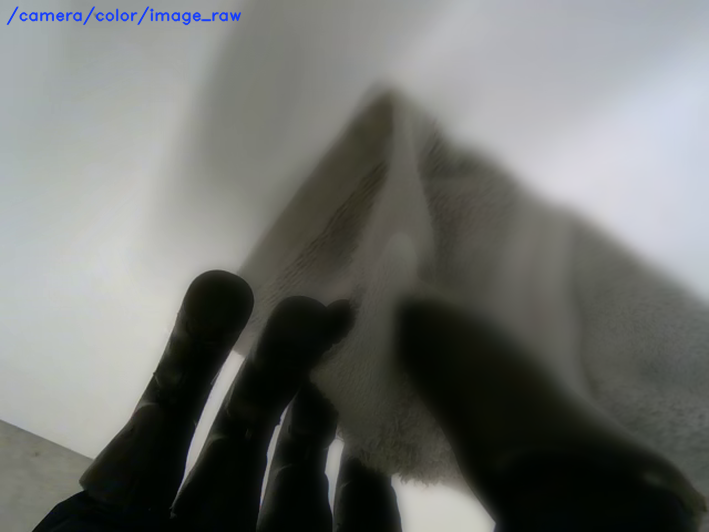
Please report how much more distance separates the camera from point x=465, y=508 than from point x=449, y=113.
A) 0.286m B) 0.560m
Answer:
A
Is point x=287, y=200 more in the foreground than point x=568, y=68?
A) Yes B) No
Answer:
B
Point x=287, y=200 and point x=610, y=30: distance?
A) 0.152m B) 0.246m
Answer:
A
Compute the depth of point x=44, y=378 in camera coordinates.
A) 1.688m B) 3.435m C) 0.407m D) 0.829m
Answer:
C
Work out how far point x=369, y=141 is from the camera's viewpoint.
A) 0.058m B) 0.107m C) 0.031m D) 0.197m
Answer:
D
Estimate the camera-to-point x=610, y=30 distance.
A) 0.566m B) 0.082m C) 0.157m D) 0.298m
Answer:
C
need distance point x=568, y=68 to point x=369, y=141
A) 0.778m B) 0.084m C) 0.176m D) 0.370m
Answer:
B
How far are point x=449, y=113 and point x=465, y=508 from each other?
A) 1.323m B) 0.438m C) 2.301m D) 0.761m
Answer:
B
